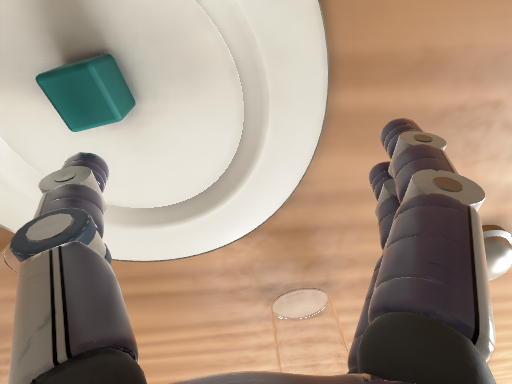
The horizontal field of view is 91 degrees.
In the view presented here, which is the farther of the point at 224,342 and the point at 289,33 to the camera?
the point at 224,342

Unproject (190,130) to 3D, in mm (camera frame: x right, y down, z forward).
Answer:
(-45, -42, 172)

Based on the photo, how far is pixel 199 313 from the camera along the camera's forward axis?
0.318 metres

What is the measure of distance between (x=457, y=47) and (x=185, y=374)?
1.760ft

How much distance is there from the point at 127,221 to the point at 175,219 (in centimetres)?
3.8

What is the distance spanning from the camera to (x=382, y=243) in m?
0.097

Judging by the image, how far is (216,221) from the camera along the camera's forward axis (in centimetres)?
20.8

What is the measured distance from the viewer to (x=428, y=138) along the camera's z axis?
0.318ft

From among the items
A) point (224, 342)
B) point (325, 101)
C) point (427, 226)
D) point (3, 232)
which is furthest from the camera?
point (224, 342)

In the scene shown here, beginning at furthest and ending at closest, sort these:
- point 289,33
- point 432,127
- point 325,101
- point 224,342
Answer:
1. point 224,342
2. point 432,127
3. point 325,101
4. point 289,33

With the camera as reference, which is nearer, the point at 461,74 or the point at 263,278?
the point at 461,74

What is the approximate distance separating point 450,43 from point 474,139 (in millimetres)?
86

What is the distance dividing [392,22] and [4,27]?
212 mm

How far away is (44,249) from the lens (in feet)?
0.225

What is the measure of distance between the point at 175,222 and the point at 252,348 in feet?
0.948

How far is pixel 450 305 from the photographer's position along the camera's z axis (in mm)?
42

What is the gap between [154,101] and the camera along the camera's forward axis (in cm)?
15.9

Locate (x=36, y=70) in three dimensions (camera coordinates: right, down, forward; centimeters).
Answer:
(-12.4, -6.9, 14.3)

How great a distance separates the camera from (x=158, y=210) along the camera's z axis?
207 mm

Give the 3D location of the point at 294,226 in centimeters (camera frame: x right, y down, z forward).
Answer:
(3.7, 3.3, 24.3)

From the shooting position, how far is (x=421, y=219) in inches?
2.38

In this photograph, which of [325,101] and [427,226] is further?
[325,101]

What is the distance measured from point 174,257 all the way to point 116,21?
0.175 metres
